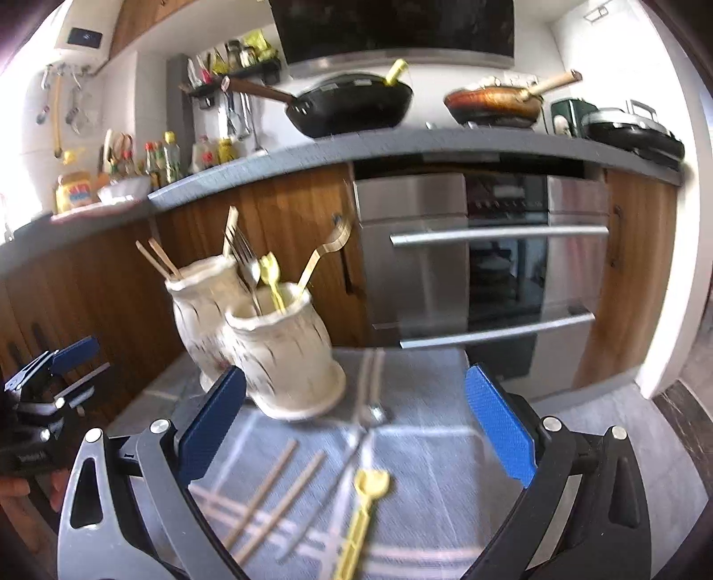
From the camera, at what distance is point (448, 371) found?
0.287 m

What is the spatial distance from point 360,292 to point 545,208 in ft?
1.387

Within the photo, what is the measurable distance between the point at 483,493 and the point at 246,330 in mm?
226

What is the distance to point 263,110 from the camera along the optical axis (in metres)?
0.882

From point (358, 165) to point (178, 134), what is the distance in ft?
3.086

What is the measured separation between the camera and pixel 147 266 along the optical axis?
1.627ft

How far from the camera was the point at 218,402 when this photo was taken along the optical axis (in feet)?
0.269

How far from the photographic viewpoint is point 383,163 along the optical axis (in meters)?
0.485

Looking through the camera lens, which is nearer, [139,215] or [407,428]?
[407,428]

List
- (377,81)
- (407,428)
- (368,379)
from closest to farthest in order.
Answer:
(407,428) → (368,379) → (377,81)

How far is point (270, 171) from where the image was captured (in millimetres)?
433

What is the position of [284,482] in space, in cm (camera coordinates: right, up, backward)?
(-5.7, -15.8, -18.4)

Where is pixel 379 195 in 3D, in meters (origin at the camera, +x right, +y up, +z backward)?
(0.047, 0.173, -0.465)

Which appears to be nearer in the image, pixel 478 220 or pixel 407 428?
pixel 407 428

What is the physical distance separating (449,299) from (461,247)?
0.108 metres

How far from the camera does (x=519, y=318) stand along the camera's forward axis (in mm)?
538

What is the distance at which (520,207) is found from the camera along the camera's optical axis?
445 mm
